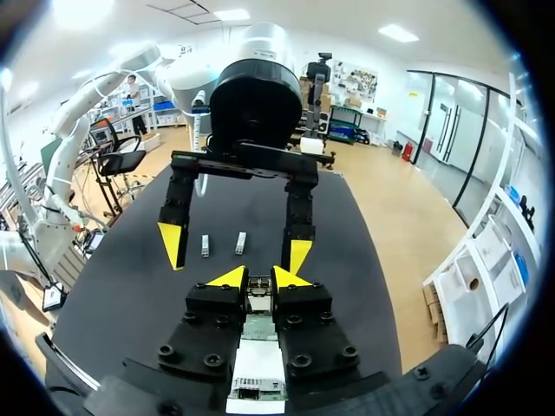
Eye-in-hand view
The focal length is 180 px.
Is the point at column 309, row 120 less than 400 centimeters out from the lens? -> yes
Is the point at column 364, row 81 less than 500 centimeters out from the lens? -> yes
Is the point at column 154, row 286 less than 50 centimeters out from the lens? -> yes
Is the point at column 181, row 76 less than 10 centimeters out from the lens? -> no
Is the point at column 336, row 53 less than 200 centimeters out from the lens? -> no
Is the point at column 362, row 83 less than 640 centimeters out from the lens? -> yes
